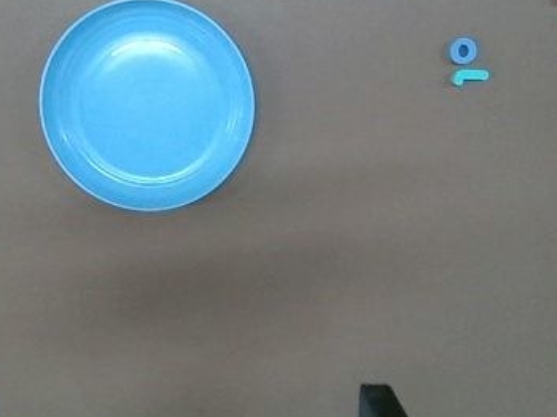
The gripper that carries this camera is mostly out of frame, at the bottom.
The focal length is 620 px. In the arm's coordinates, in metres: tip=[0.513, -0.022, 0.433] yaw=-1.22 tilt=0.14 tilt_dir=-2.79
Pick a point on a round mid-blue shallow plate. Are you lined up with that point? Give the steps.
Round mid-blue shallow plate: at (148, 104)
Where the gripper would land: (206, 128)
Offset right in the picture: about -0.055 m
Offset up in the picture: about 0.024 m
Picture right, in the arm's axes = (cos(yaw), sin(yaw)) = (cos(-1.22), sin(-1.22)) = (0.344, -0.939)
Picture up, in the arm's axes = (-sin(yaw), cos(yaw)) = (0.939, 0.344)
Move = offset right * picture right + offset up * picture up = -0.055 * (0.344, -0.939) + 0.024 * (0.939, 0.344) = (0.004, 0.060) m
New position = tip + move = (0.513, -0.022) + (0.004, 0.060) = (0.517, 0.038) m
Distance to move = sqrt(0.004^2 + 0.060^2) = 0.060 m
Lined up (within 0.02 m)? 0.060 >= 0.02, so no
